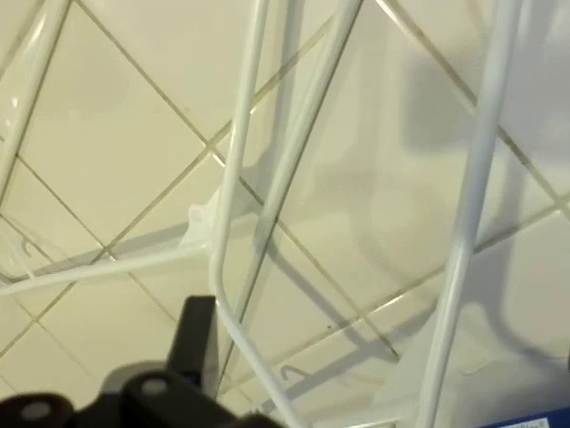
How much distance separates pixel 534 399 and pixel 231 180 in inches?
7.03

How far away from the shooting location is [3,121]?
37.7 centimetres

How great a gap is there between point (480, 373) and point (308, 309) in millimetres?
91

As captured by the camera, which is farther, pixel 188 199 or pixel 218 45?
pixel 188 199

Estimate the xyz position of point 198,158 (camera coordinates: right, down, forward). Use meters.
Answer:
(-0.043, -0.028, 0.331)

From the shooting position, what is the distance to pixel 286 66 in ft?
0.938

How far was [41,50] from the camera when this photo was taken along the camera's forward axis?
33.9 cm

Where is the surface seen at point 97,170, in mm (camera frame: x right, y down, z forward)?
(-103, -24, 365)

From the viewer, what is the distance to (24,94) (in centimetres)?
36.0

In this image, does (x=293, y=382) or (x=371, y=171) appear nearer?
(x=371, y=171)

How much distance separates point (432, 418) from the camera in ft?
1.079

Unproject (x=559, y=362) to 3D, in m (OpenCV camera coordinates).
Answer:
(0.123, 0.067, 0.298)

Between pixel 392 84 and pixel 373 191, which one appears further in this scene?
pixel 373 191

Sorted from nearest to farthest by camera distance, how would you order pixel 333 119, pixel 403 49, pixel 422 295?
pixel 403 49
pixel 333 119
pixel 422 295

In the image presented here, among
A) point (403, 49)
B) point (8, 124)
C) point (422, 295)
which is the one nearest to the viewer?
point (403, 49)

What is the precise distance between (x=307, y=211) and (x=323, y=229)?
0.012 meters

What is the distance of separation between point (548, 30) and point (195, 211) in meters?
0.190

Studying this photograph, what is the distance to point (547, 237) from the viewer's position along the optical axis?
272mm

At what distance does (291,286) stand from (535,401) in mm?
130

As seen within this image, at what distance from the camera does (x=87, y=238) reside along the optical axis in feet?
1.298

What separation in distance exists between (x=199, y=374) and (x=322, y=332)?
0.232 m

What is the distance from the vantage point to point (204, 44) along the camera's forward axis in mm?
298

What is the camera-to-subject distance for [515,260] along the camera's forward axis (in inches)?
11.14
